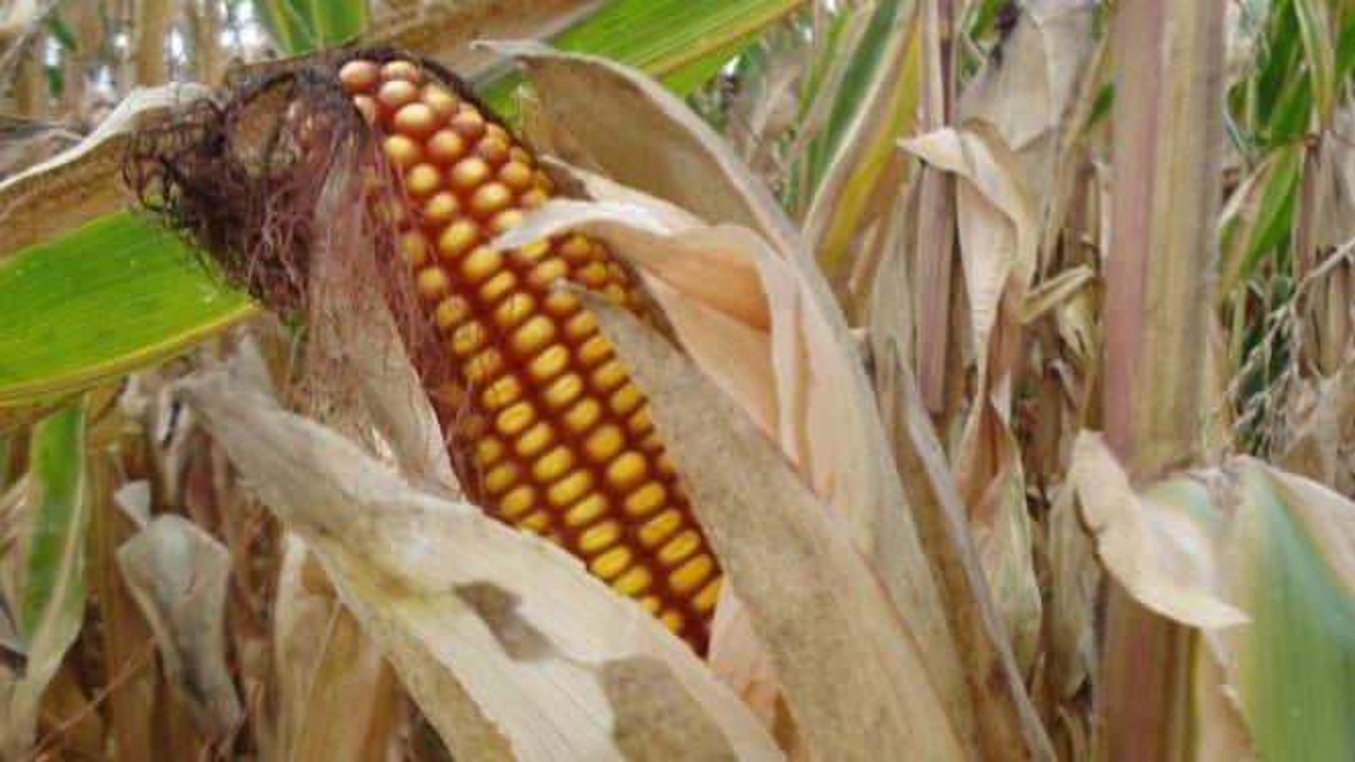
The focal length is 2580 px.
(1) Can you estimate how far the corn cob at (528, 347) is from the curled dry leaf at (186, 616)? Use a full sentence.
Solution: The distance from the curled dry leaf at (186, 616) to the corn cob at (528, 347) is 37.7cm.
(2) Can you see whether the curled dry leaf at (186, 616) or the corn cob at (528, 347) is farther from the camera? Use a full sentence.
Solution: Comparing the curled dry leaf at (186, 616) with the corn cob at (528, 347), the object at greater depth is the curled dry leaf.
